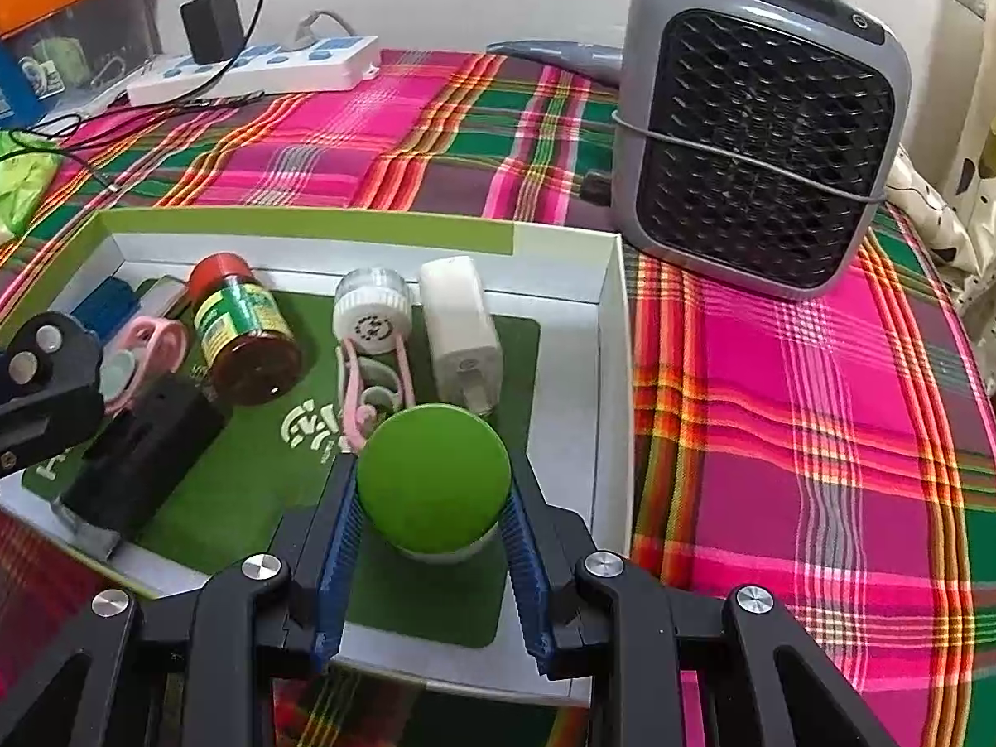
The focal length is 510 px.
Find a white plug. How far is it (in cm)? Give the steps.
Pixel: (463, 336)
Edge pixels: (429, 343), (496, 331)
Apparent span = √((496 - 429)² + (343 - 331)²) = 68 px
Real span ≈ 1.9 cm
Distance from the camera = focal length · real span / apparent span = 510 · 1.9 / 68 = 14.2 cm
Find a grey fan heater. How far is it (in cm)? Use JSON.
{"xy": [762, 104], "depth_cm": 13.4}
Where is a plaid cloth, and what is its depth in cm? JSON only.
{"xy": [817, 449], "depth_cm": 14.2}
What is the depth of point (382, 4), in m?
0.494
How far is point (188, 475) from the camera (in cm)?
15.5
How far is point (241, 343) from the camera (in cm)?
15.2
